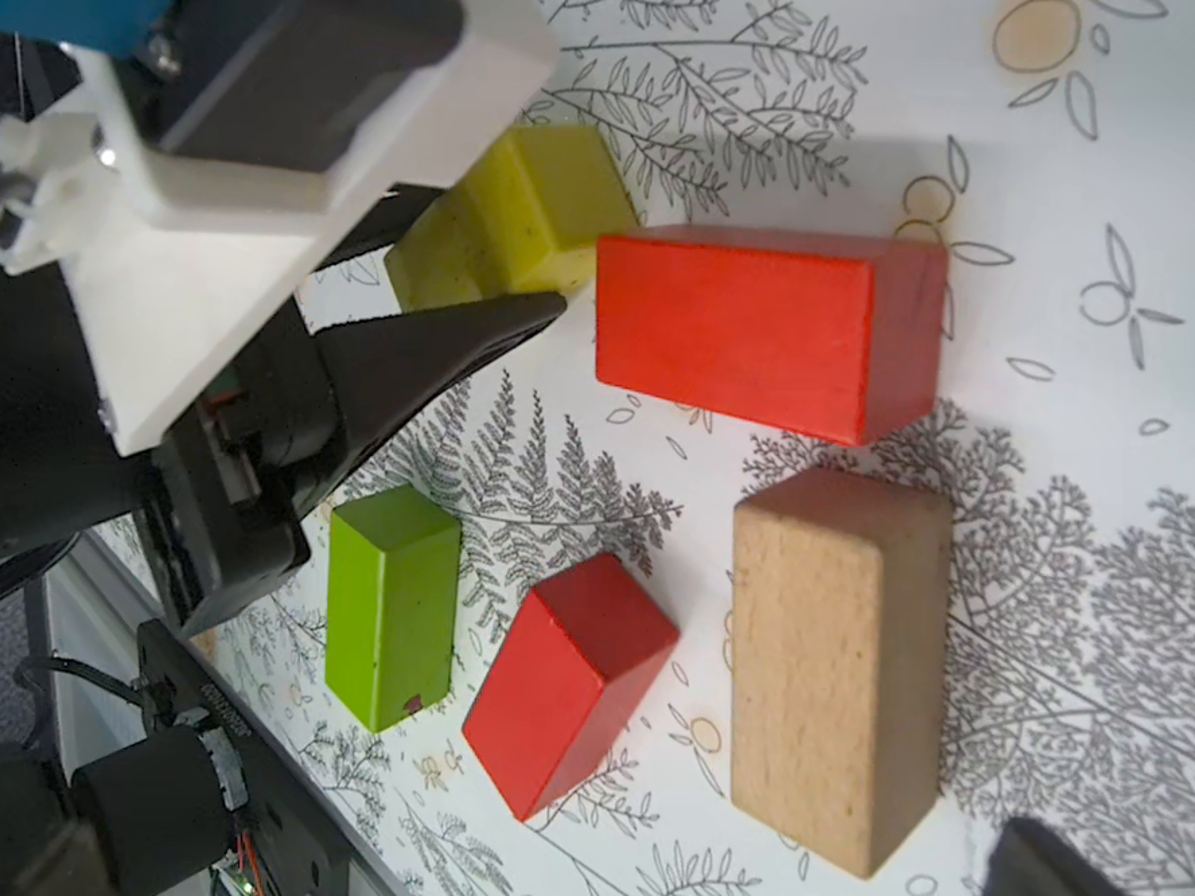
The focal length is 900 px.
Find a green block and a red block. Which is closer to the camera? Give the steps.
Green block: at (389, 642), depth ≈ 27.0 cm
Red block: at (783, 328), depth ≈ 15.2 cm
Compare the depths: 15.2 < 27.0
Closer: red block
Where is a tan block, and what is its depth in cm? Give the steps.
Position in the image: (837, 541)
Opposite edges: (732, 668), (942, 678)
Apparent size = √((942 - 732)² + (678 - 668)²) = 210 px
Real size ≈ 3.7 cm
Depth = focal length · real size / apparent size = 900 · 3.7 / 210 = 15.9 cm
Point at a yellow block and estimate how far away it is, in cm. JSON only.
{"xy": [514, 228], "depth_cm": 20.1}
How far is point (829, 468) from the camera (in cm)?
18.0
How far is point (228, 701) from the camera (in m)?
0.430
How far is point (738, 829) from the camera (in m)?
0.214
